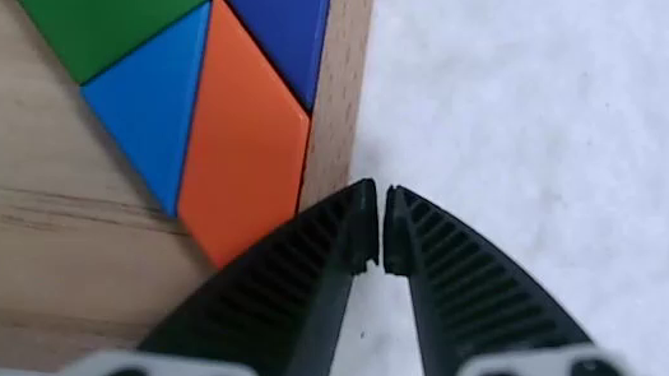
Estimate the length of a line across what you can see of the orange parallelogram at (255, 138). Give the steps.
Actual size ≈ 2.6 cm
Endpoints: (191, 128), (306, 147)
Size in pixels = √((306 - 191)² + (147 - 128)²) = 117 px
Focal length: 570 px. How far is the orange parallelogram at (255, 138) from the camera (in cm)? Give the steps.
Depth = focal length · actual size / size in pixels = 570 · 2.6 / 117 = 12.7 cm
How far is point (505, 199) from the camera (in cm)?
14.2
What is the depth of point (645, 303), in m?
0.141
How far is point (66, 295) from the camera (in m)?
0.134
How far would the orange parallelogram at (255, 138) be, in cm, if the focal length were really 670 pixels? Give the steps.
Depth = focal length · actual size / size in pixels = 670 · 2.6 / 117 = 14.9 cm
